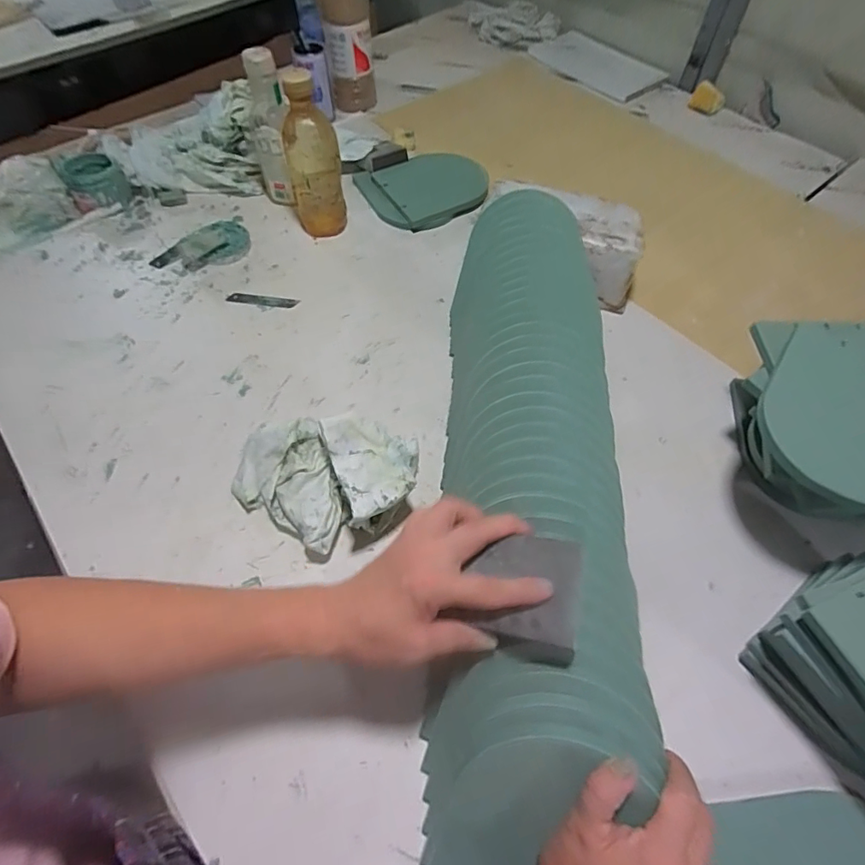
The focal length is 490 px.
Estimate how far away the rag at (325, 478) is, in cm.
50.3
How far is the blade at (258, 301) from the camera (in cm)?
69.7
